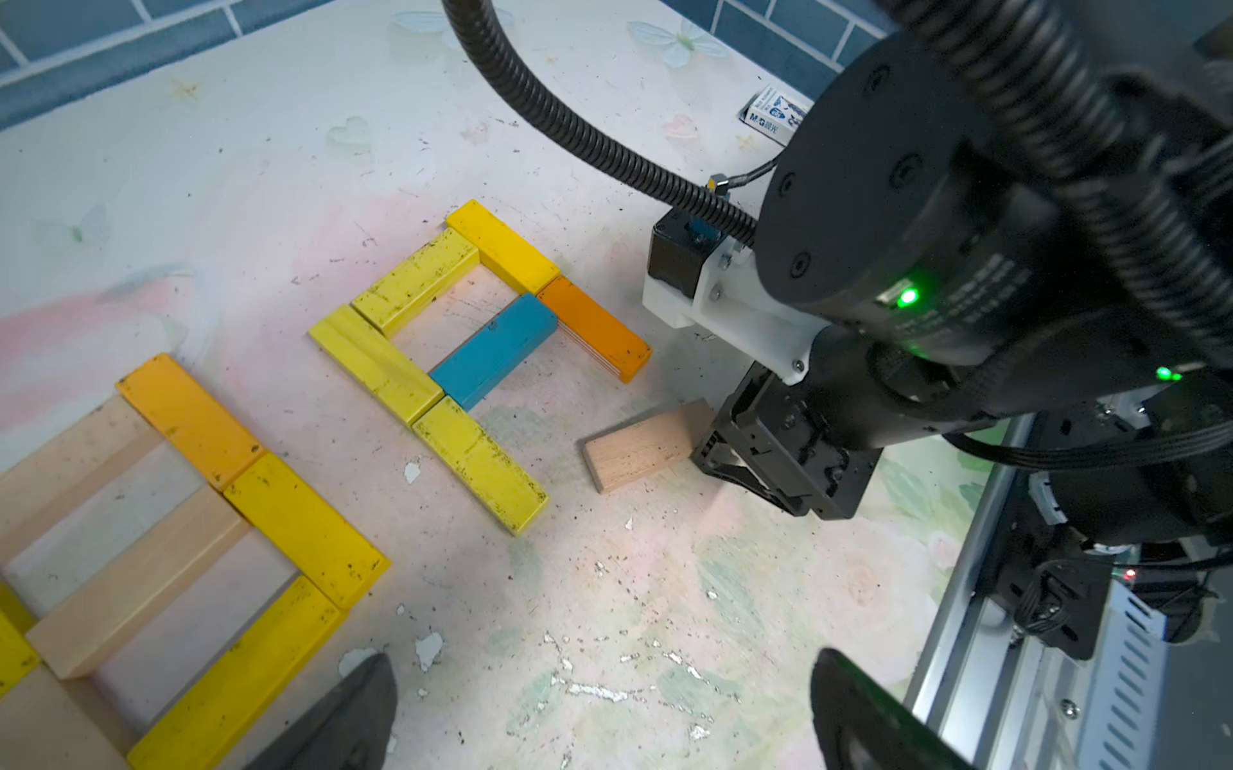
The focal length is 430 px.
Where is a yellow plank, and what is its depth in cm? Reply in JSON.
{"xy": [503, 485], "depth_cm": 25.3}
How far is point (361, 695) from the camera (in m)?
0.079
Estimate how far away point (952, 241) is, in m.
0.084
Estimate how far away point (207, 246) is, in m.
0.301
